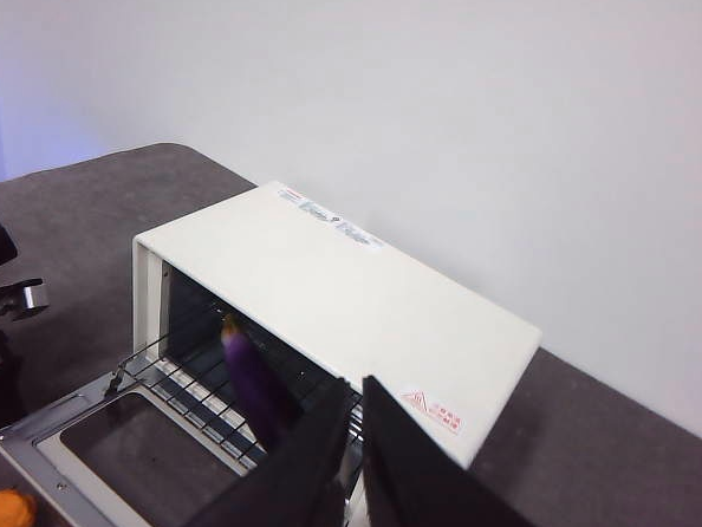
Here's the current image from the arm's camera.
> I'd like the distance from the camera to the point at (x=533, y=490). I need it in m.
0.625m
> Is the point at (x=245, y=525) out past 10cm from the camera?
No
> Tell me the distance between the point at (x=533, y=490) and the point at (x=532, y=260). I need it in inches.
12.8in
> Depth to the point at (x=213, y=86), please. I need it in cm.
99.9cm
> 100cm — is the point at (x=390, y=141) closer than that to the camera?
Yes
